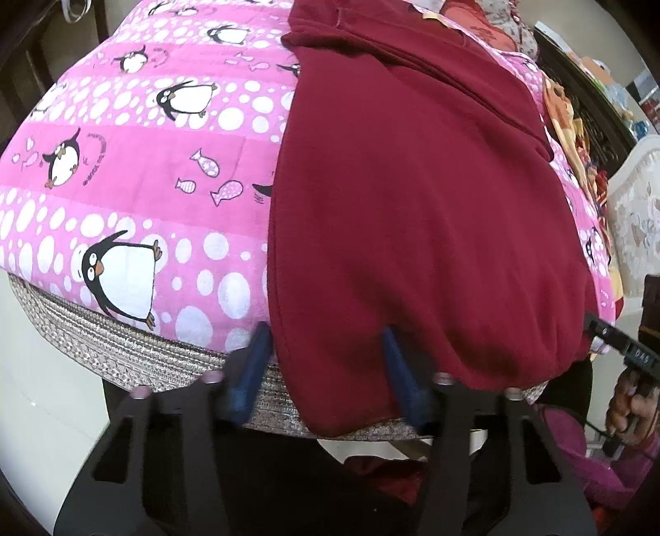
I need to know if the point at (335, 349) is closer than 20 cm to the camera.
yes
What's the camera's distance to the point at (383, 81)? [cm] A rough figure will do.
18
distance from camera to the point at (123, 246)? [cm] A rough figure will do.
11
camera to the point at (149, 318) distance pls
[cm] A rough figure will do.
11
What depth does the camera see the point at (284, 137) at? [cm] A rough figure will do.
14
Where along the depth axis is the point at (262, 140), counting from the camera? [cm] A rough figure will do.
15
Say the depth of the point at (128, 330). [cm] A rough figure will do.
10
